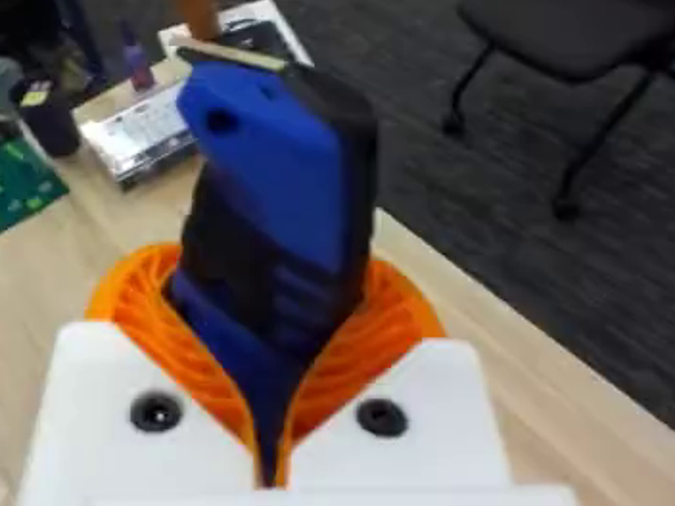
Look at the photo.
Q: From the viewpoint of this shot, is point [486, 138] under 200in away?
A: yes
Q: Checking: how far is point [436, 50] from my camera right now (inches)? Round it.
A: Maybe 104in.
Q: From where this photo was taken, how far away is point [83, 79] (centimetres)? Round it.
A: Estimated at 255cm.
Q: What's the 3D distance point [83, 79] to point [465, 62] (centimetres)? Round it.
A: About 142cm, straight-line.
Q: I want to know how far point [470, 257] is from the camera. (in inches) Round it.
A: 78in, roughly.
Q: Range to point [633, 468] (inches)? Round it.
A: Roughly 25in.
